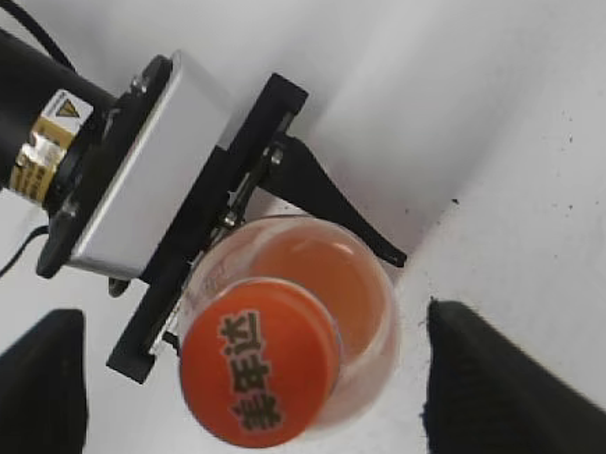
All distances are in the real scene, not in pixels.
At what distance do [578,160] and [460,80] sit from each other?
71 mm

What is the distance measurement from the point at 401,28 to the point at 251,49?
80 mm

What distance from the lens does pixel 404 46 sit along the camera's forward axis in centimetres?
35.8

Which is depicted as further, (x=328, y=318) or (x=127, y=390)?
(x=127, y=390)

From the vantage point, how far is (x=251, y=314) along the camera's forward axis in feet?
0.425

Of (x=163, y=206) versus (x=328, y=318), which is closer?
(x=328, y=318)

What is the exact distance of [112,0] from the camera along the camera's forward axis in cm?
37.5

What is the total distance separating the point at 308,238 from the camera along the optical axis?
0.177m

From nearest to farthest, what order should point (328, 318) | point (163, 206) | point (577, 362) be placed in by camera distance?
point (328, 318) → point (163, 206) → point (577, 362)

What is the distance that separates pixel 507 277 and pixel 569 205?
47 mm

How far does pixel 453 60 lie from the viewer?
356 mm

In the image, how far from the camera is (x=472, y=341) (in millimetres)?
102

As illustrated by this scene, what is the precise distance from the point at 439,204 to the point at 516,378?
270 millimetres

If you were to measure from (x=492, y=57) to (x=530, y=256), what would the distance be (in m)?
0.103

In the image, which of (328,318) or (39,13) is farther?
(39,13)

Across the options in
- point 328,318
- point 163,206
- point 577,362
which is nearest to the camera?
point 328,318

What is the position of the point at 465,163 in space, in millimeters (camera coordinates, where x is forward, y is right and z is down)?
(356, 83, -33)

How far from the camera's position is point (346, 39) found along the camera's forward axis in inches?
14.24

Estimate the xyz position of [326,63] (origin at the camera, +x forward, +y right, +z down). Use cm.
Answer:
(36.3, 1.2, -8.7)

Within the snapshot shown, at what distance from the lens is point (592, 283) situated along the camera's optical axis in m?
0.350

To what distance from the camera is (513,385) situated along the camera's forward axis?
9.1cm

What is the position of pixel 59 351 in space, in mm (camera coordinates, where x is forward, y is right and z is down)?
(101, -37, 19)

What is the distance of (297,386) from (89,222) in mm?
106
